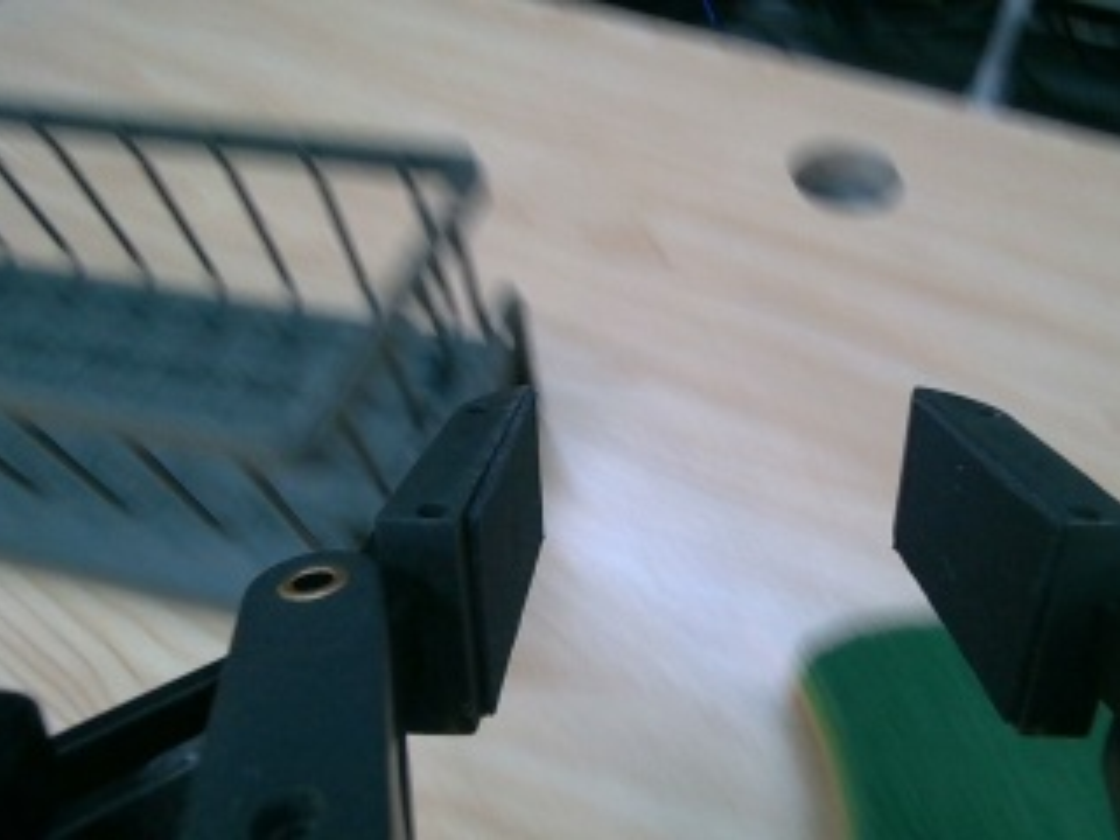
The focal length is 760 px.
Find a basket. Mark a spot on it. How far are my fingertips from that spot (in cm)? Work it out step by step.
Where the fingertips would meet: at (720, 464), depth: about 11.2 cm
Basket: at (215, 334), depth: about 23.9 cm
Forward = object depth - fingertip depth = 23.9 - 11.2 = 12.7 cm
Right of the fingertips: about -14.9 cm
Down from the fingertips: about -3.3 cm
Total distance = sqrt(forward^2 + right^2 + down^2) = sqrt(12.7^2 + (-14.9)^2 + (-3.3)^2) = 19.9 cm
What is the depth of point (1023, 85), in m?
1.522
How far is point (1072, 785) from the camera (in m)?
0.165
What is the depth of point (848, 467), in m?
0.250
